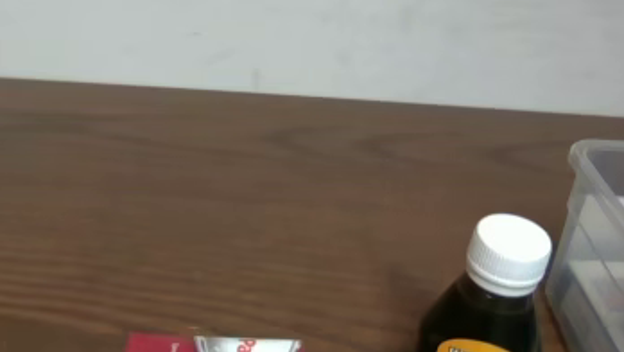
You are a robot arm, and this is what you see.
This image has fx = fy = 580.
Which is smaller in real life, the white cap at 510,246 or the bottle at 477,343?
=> white cap
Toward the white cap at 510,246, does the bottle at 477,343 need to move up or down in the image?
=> up
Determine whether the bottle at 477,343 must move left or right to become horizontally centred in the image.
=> left
